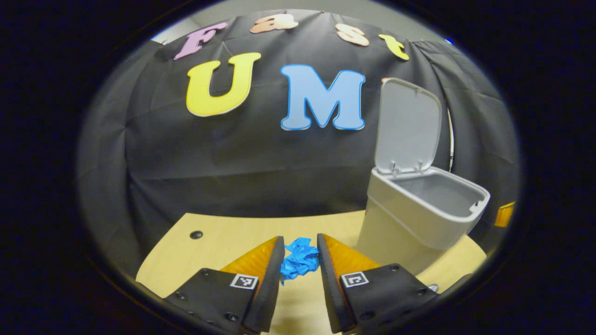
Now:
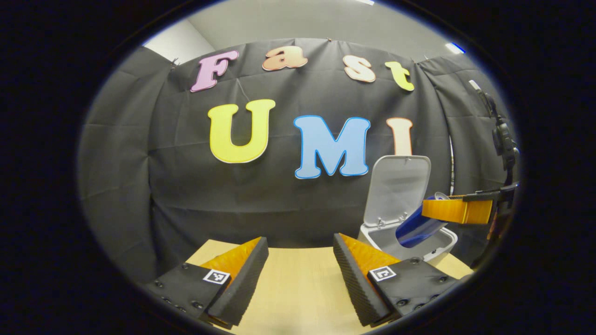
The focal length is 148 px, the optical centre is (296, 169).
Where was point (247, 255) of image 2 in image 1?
on the gripper
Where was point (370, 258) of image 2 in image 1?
on the gripper
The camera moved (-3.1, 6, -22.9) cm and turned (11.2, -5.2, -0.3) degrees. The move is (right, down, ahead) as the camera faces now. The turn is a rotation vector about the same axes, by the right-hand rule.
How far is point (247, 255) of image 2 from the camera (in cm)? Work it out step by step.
Match in image 1: it moves with the camera, so can't triangulate
Depth ≈ 9.5 cm
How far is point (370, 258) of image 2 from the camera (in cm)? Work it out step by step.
Match in image 1: it moves with the camera, so can't triangulate
Depth ≈ 7.9 cm
